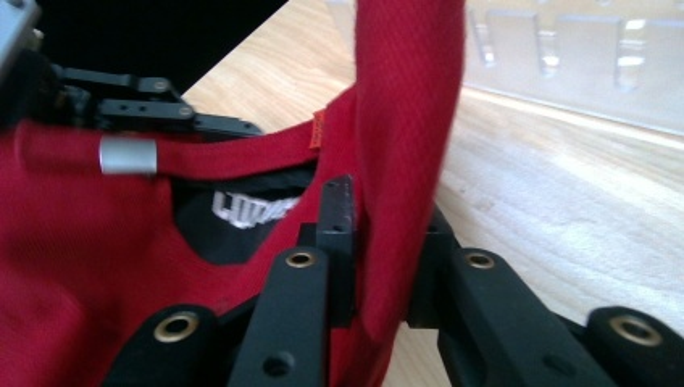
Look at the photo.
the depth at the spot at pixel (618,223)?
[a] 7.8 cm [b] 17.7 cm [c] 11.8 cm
b
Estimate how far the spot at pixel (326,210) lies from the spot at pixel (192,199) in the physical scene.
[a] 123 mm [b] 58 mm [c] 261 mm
a
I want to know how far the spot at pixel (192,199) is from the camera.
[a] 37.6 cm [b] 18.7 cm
b
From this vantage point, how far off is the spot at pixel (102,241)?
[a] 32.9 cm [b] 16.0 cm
b
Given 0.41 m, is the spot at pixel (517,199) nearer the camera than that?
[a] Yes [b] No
a
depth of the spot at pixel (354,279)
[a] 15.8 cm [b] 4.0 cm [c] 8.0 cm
c
